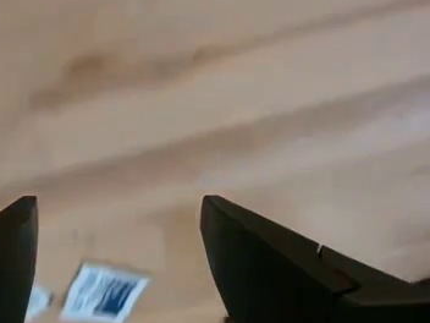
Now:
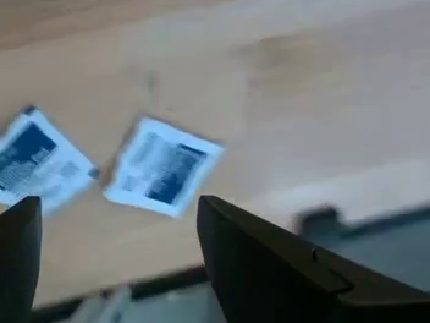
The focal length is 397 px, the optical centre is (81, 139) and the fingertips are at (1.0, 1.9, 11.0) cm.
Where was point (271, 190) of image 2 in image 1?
[193, 303]
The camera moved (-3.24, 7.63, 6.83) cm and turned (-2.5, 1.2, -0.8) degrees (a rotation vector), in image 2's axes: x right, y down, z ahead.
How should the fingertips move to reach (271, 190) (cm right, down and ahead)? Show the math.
In image 1: (193, 303)
Lens distortion: small
With the camera's turn undone = (193, 303) rotated by (2.5, -1.2, 0.8) degrees = (180, 284)
Parallax in y = 284 − 190 = 94 px
Pixels from centre = 284 − 139 = 145 px
Depth = (focal length × move down − pixels from centre × move ahead) ÷ parallax = (397 × 7.63 − 145 × 6.83) ÷ 94 = (3029.11 − 990.35) ÷ 94 = 2038.76 ÷ 94 = 21.7 cm
Right of the camera = (x − centre x) × depth ÷ focal length = (271 − 81) × 21.7 ÷ 397 = 10.4 cm
Down from the camera = (y − centre y) × depth ÷ focal length = (190 − 139) × 21.7 ÷ 397 = 2.8 cm
From the fingertips = (right, down, depth) − fingertips = (10.4, 2.8, 21.7) − (1.0, 1.9, 11.0) = (9.4, 0.9, 10.7) cm
Would the fingertips close on that exact spot? no
